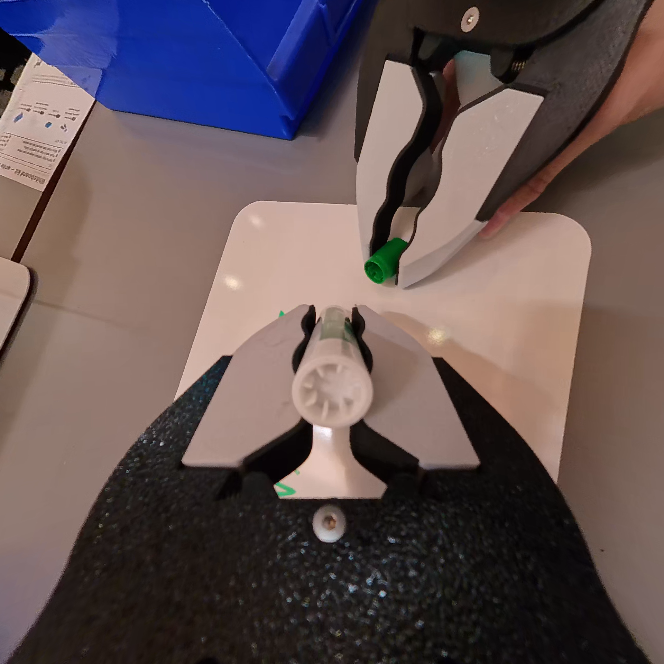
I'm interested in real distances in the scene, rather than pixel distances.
Euclidean the point at (78, 69)–the point at (516, 410) = 17.5 in
the point at (83, 348) ↔ the point at (168, 232) distance = 5.0 in
the point at (427, 462) distance from the point at (85, 95) = 21.1 in
